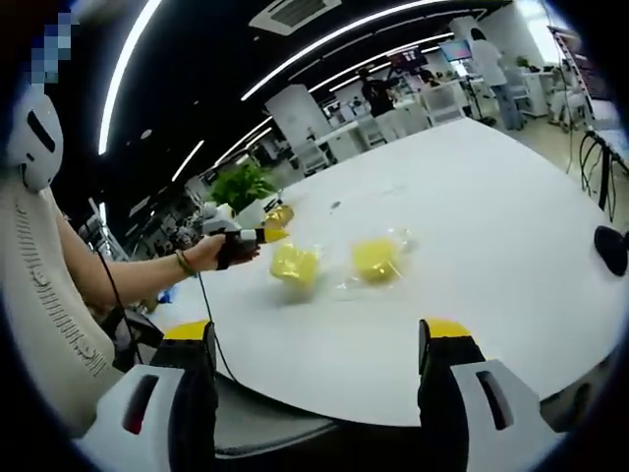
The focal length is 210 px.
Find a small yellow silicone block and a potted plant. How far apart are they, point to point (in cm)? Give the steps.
Small yellow silicone block: pixel (293, 265), depth ≈ 43.7 cm
Potted plant: pixel (241, 187), depth ≈ 87.8 cm
Offset in the image plane ≈ 39.8 cm
Depth offset = 87.8 - 43.7 = 44.1 cm
Total distance = √(offset in the image plane² + depth offset²) = √(39.8² + 44.1²) = 59.4 cm
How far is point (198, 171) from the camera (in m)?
4.689
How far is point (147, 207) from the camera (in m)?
4.138
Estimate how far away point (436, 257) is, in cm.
30.5
